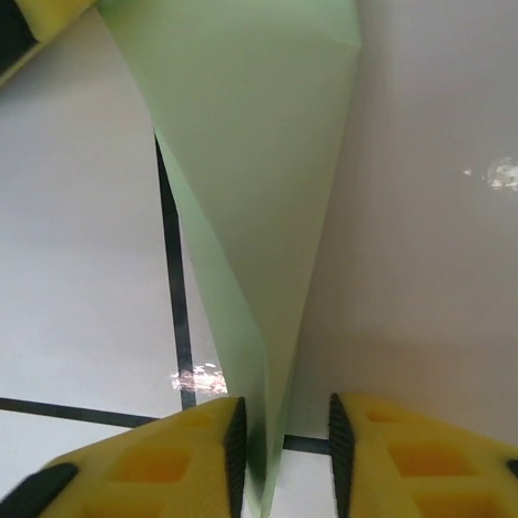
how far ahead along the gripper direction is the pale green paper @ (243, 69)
2 cm
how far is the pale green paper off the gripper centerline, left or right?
left by 1 cm
